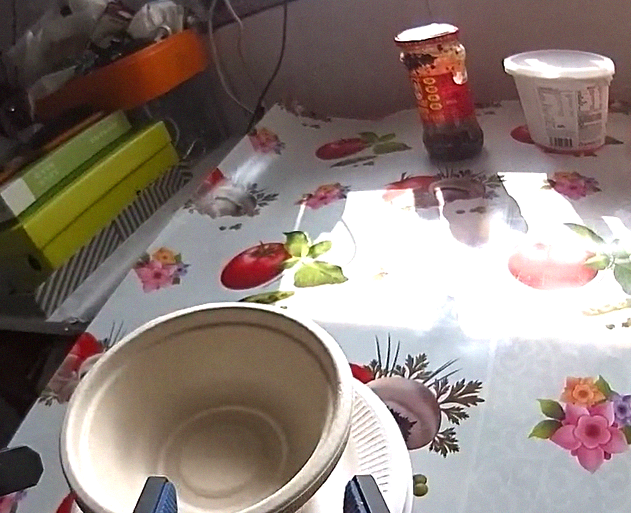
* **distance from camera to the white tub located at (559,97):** 413 mm
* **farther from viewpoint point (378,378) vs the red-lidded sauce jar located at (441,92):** the red-lidded sauce jar located at (441,92)
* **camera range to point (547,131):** 450 mm
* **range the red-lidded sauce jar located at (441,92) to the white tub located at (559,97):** 118 mm
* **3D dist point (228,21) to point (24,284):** 516 mm
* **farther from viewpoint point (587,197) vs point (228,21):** point (228,21)
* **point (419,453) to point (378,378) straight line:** 59 mm
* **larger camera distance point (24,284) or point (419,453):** point (24,284)
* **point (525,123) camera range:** 538 mm
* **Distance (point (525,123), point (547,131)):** 95 mm
